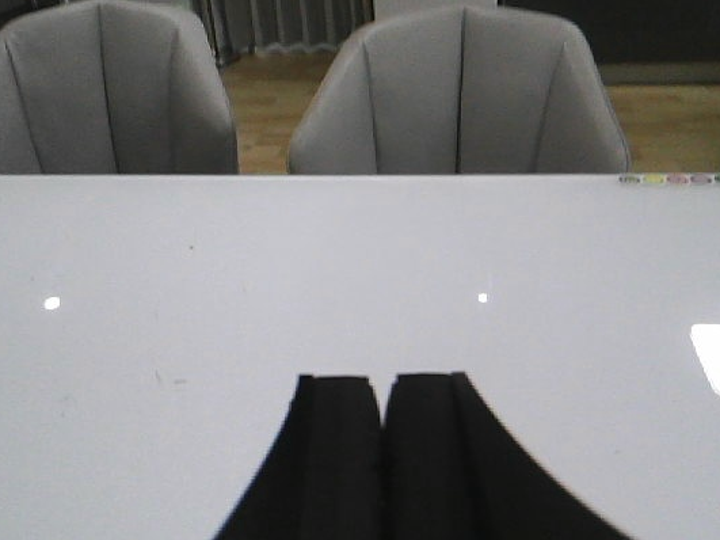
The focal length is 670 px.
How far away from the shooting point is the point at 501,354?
577 millimetres

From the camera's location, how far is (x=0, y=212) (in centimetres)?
84.3

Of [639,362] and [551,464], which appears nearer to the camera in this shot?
[551,464]

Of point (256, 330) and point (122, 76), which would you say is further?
point (122, 76)

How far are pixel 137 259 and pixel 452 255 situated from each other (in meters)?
0.341

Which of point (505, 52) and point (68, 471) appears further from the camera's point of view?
point (505, 52)

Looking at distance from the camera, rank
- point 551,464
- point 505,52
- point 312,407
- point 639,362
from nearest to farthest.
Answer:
point 312,407
point 551,464
point 639,362
point 505,52

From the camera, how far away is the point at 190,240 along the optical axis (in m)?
0.758

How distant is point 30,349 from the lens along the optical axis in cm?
62.0

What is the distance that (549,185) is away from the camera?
0.826 m

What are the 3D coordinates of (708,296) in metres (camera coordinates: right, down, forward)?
(0.328, 0.025, 0.628)

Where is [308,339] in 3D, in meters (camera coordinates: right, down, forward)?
(-0.046, 0.063, 0.607)

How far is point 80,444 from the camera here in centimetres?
52.3

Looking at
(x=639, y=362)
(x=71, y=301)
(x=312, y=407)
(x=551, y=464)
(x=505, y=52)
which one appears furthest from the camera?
(x=505, y=52)

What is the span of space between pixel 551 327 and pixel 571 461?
149 millimetres

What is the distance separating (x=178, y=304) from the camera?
661 millimetres

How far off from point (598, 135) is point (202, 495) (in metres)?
0.682

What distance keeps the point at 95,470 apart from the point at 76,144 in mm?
828

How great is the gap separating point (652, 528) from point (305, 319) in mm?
330

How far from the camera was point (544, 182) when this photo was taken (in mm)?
834

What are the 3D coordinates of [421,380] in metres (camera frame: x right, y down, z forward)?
(0.010, 0.018, 0.109)

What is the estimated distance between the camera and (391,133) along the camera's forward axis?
1003 mm

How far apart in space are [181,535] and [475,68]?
75.5 centimetres
